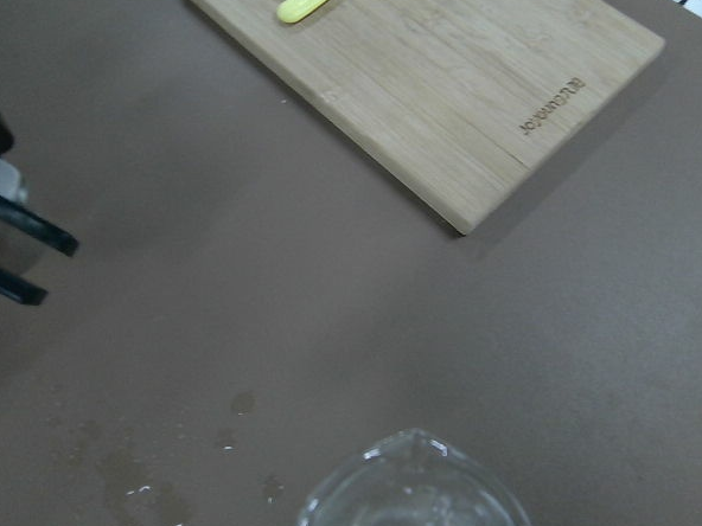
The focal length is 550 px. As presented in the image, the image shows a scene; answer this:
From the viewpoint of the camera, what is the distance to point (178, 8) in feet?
1.529

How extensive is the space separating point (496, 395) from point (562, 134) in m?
0.192

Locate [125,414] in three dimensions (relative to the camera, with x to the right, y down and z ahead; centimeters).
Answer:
(-13.6, 9.1, 33.3)

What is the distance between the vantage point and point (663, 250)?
37.7cm

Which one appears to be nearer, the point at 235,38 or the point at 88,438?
the point at 88,438

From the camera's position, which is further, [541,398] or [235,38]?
[235,38]

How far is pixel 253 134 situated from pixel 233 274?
114mm

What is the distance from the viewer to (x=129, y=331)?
0.353 metres

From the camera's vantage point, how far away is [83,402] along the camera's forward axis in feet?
1.101

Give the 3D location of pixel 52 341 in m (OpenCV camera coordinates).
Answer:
(-0.190, 0.050, 0.350)

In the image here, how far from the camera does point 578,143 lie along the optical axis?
0.411m

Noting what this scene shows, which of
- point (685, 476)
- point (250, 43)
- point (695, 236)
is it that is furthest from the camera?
point (250, 43)

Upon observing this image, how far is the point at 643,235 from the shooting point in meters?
0.382

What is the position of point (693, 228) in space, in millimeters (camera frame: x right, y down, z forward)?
(241, -25, 384)

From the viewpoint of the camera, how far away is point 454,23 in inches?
17.15

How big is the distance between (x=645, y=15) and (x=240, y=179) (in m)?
0.367

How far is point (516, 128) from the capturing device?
39.4 cm

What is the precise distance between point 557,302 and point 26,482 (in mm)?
342

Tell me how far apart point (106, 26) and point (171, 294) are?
254mm

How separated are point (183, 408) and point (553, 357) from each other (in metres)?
0.232

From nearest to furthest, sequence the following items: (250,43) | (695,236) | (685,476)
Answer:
1. (685,476)
2. (695,236)
3. (250,43)

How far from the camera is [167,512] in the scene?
0.312 meters

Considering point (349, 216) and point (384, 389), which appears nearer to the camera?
point (384, 389)
